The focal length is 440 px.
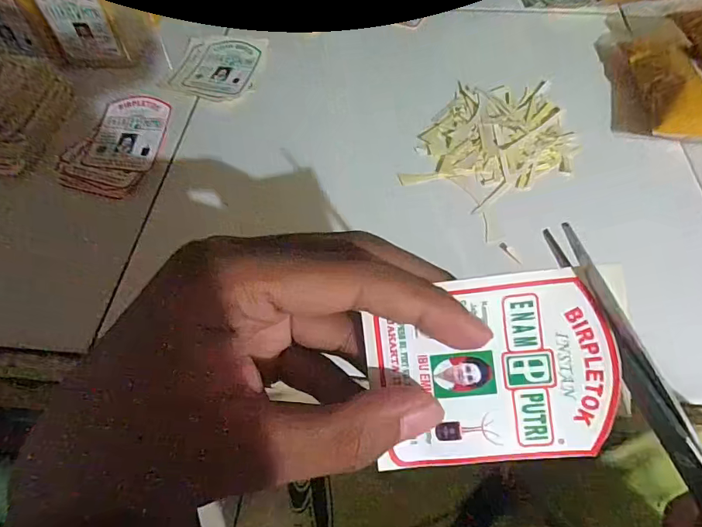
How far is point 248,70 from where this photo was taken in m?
0.398

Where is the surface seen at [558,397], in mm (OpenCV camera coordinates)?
(65, 42, 139)

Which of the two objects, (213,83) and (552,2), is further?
(552,2)

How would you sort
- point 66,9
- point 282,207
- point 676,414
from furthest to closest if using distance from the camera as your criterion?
point 66,9 → point 282,207 → point 676,414

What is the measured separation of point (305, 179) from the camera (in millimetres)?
334

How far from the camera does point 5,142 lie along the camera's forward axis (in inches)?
12.76

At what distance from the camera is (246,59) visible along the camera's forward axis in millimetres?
406

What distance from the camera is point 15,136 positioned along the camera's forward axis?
0.328 metres

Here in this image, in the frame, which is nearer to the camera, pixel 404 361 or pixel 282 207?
pixel 404 361

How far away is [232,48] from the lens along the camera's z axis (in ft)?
1.364

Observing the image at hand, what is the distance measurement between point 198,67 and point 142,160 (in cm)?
12.6

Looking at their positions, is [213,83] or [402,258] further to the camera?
[213,83]

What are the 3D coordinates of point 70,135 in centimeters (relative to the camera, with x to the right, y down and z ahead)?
(-21.4, -9.8, 34.0)

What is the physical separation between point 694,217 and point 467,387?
28.4cm

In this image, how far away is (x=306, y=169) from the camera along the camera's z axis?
0.339 metres

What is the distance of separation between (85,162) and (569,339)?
13.30 inches

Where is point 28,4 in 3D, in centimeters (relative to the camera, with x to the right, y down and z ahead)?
(-25.6, -20.6, 35.2)

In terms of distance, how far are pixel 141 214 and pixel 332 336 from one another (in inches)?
8.63

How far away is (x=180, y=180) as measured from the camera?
33.2 cm

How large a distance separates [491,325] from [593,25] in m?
0.451

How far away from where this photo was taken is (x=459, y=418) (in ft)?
0.465

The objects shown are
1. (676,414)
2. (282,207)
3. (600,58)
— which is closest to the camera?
(676,414)

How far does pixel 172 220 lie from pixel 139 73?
0.176 m
